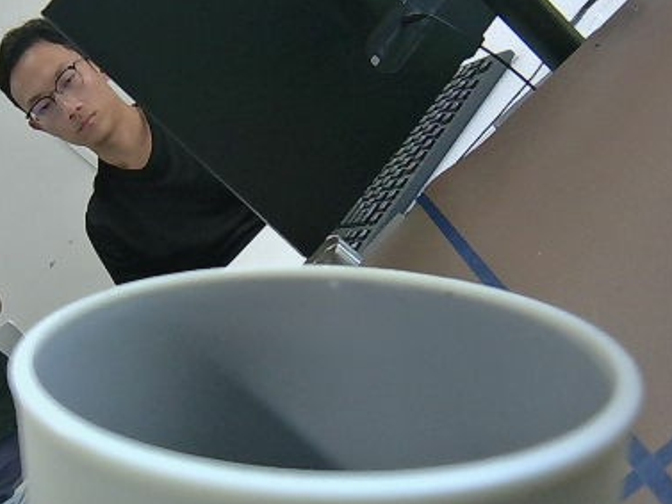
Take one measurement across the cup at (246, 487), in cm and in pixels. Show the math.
Real span ≈ 8.6 cm
Edges: (29, 487), (621, 487)
Span in the image = 621 - 29 = 592 px
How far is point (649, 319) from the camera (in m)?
0.409
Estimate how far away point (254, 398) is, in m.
0.158
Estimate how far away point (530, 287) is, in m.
0.508
